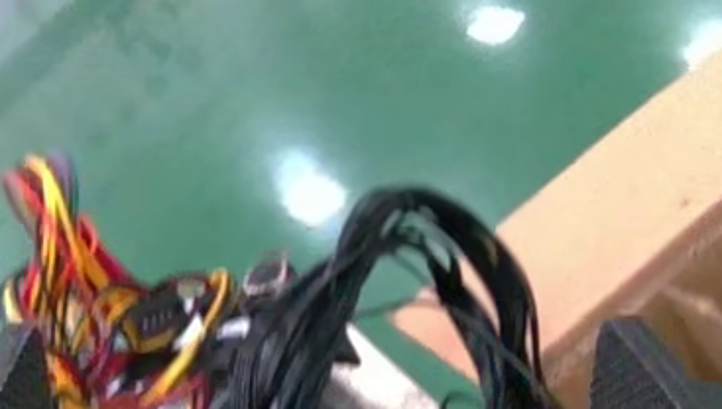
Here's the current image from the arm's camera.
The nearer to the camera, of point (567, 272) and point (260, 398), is point (260, 398).
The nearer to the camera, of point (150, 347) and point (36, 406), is point (36, 406).
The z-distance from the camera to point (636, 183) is 485 millimeters.
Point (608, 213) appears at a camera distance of 476 millimeters.
